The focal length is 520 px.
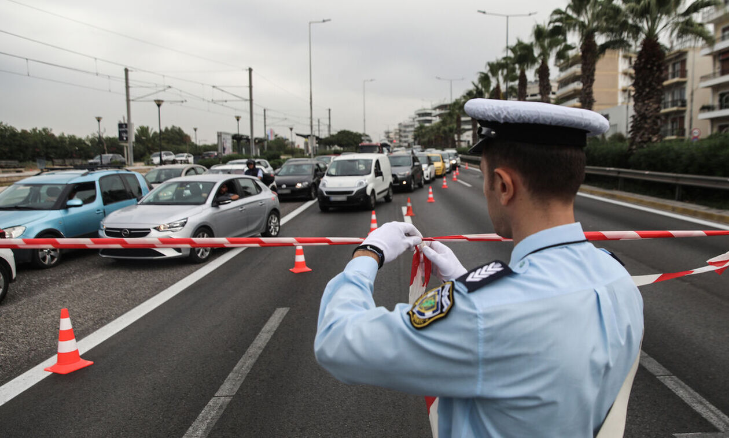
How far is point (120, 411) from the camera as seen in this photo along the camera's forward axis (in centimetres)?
379

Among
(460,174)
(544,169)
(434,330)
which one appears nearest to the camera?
(434,330)

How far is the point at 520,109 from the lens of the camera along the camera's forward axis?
4.36 feet

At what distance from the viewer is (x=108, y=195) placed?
10.9 m

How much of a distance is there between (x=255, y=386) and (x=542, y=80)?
35097mm

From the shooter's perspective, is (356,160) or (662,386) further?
(356,160)

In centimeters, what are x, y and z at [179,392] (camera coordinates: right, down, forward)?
(-146, 137, 407)

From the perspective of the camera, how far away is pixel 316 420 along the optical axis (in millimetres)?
3570

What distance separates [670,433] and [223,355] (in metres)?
3.61

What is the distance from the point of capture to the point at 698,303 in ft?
19.8

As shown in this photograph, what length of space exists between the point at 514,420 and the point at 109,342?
5096mm

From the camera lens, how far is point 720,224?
1108 centimetres

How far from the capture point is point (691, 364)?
4.33 metres

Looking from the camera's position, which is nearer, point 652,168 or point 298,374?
point 298,374

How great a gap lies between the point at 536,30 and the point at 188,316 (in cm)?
3649

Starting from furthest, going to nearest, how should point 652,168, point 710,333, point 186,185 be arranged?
1. point 652,168
2. point 186,185
3. point 710,333

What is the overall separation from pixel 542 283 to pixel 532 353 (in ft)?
0.53

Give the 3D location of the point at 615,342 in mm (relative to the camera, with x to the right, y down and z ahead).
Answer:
(578, 286, 1192)

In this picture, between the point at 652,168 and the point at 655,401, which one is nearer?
the point at 655,401

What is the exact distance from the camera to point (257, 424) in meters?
3.54

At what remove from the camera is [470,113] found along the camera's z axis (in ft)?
4.81

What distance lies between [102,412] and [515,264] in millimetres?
3603

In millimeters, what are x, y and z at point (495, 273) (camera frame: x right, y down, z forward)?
(301, 124, 1188)
